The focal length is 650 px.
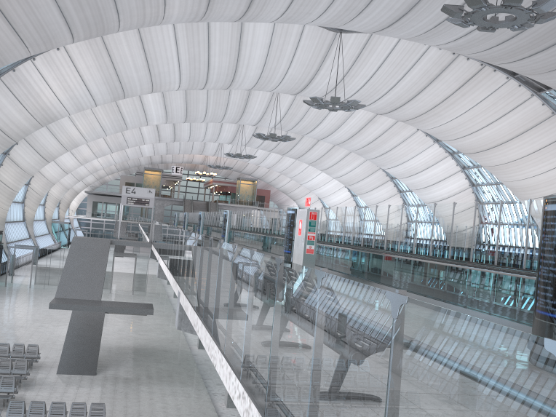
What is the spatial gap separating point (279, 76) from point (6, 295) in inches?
960

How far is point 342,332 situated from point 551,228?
4897 millimetres

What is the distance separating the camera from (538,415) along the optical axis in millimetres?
1494

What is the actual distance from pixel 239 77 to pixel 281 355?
145 ft

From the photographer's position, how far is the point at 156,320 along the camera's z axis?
38.7 m

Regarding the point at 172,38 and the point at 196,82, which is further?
the point at 196,82

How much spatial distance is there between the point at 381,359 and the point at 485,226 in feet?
38.7

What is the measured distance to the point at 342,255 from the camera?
17.7 m

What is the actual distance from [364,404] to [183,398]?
69.0 ft

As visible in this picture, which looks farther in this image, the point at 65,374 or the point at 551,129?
the point at 551,129

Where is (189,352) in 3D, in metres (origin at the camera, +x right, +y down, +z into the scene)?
(-4.17, 6.79, 30.25)

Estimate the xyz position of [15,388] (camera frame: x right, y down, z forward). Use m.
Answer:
(-8.36, 5.73, 20.39)

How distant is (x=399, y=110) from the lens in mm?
50701

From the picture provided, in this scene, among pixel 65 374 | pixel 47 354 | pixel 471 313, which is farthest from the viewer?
pixel 47 354

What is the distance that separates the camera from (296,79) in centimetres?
4743

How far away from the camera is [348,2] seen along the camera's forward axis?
30.1 m

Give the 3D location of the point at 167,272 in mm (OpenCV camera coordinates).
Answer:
(-2842, 1641, 16473)

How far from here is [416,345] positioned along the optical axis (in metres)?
2.14

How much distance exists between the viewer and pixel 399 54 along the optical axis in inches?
1735

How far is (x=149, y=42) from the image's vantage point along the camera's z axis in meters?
41.2

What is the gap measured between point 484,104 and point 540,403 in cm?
4880

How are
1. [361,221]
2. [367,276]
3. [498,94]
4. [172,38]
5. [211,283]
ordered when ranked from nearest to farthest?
[211,283], [367,276], [361,221], [172,38], [498,94]

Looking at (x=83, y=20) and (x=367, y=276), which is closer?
(x=367, y=276)
